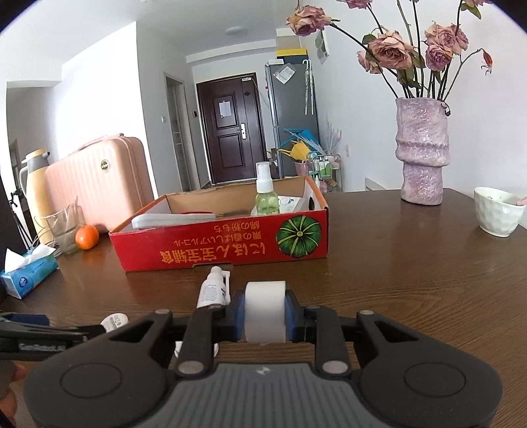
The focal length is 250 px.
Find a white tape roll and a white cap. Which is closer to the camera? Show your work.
White tape roll: at (264, 296), depth ≈ 11.5 cm
White cap: at (264, 181), depth ≈ 32.0 cm
Depths: 11.5 < 32.0
Closer to the camera: white tape roll
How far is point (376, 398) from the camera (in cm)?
4.2
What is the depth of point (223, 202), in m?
0.53
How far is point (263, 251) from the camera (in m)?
0.32
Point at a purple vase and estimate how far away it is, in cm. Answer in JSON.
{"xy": [421, 137], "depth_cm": 39.6}
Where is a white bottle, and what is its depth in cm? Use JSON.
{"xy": [214, 291], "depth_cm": 24.3}
